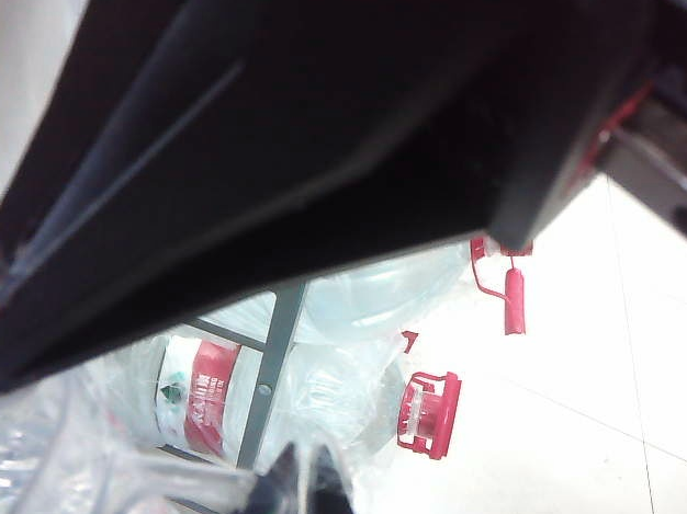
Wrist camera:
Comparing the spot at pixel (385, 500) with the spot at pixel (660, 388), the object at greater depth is the spot at pixel (660, 388).
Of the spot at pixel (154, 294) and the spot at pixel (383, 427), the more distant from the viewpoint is the spot at pixel (383, 427).
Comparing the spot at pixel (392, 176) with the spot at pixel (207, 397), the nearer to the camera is the spot at pixel (392, 176).
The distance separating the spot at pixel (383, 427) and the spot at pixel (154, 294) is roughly 0.589 m.
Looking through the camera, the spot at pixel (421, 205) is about 0.074 m away.
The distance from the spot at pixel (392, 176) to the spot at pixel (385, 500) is 0.785 m.
